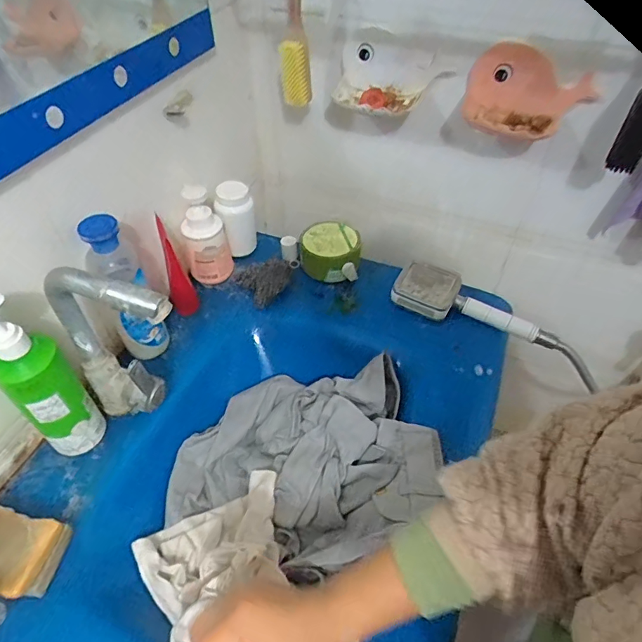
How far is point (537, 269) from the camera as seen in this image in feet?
2.535

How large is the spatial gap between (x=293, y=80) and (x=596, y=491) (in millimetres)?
631

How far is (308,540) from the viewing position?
0.562 meters

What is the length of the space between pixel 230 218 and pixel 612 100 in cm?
55.5

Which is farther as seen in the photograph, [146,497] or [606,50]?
[146,497]

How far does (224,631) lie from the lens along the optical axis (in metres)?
0.334

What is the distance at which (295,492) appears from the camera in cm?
58.4

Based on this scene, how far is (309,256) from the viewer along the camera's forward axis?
2.408 ft

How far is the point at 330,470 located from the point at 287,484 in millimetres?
60

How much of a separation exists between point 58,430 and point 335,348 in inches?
15.09

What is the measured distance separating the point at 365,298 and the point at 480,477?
16.19 inches

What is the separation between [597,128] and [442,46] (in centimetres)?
24.1

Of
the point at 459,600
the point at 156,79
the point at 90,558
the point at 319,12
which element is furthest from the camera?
the point at 319,12

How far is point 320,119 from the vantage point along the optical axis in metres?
0.728

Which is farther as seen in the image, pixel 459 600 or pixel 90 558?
pixel 90 558

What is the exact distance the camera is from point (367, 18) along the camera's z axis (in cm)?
61.2

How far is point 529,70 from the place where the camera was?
56.6cm

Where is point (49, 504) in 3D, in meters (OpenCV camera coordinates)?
(-0.313, 0.212, 0.529)

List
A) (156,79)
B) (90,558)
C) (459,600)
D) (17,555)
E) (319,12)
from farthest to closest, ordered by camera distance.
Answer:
1. (319,12)
2. (156,79)
3. (90,558)
4. (17,555)
5. (459,600)

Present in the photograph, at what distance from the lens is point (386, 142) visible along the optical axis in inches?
28.11

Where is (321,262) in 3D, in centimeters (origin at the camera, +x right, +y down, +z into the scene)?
(0.1, -9.4, 73.7)

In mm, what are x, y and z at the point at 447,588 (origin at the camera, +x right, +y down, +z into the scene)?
(96, 204, 350)

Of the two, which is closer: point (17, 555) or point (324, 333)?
point (17, 555)
